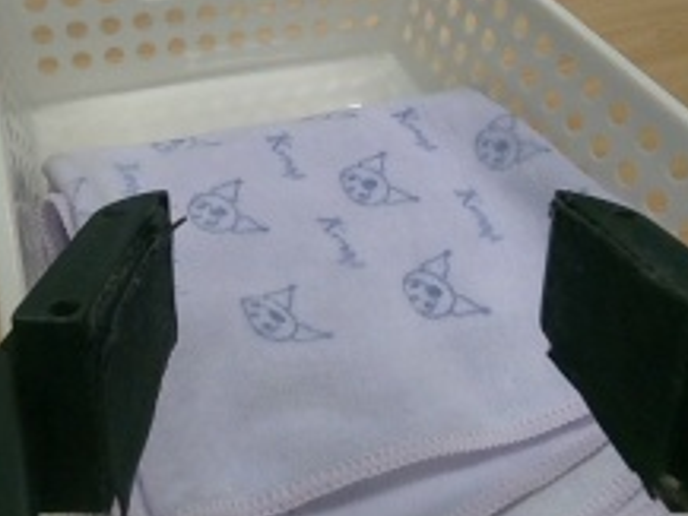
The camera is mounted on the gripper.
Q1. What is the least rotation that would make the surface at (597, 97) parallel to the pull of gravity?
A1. 3°.

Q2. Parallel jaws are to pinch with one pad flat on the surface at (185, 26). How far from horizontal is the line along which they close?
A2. 6°.

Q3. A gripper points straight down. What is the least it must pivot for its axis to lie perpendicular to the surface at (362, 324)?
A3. 8°.

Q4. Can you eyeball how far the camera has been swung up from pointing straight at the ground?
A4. 41°.

